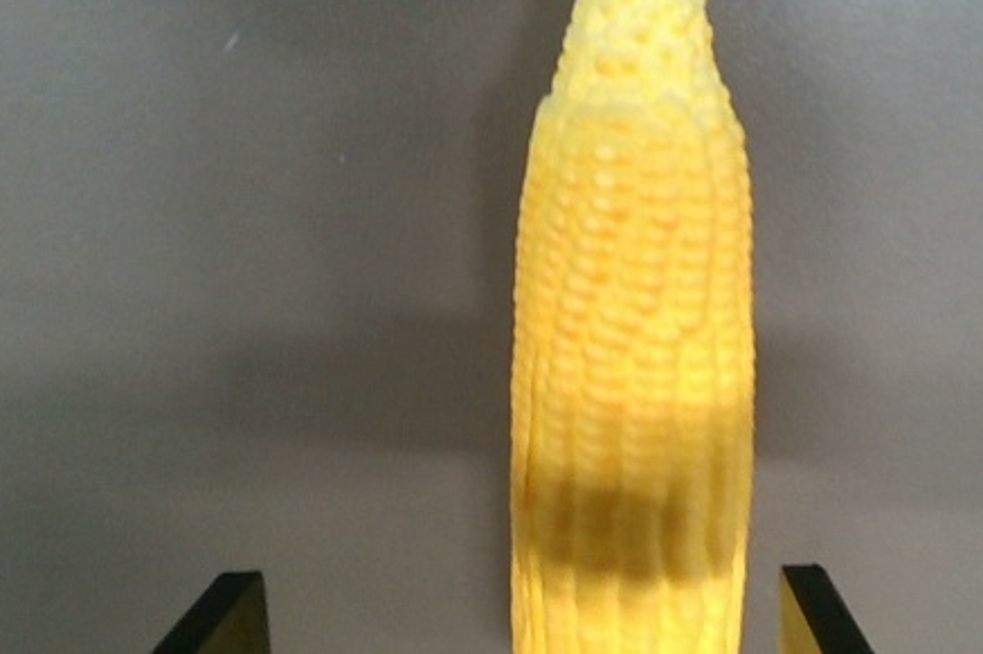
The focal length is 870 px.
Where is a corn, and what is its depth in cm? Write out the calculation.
Location: (637, 392)
Edges: (514, 342), (755, 348)
Size in pixels = sqrt((755 - 514)**2 + (348 - 342)**2) = 241 px
Real size ~ 4.4 cm
Distance from the camera = focal length * real size / size in pixels = 870 * 4.4 / 241 = 15.9 cm
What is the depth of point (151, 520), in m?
0.225
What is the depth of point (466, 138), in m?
0.182
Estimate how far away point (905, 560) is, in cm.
21.5
